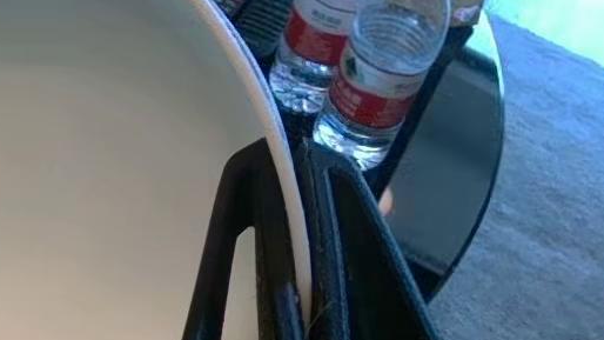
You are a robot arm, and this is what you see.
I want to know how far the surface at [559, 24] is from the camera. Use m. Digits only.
1.637

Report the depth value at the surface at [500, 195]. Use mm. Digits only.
1275

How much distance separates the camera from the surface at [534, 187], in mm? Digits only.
1304

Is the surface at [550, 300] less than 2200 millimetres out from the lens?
yep

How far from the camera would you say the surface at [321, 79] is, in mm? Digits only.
637

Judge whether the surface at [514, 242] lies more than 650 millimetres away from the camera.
yep

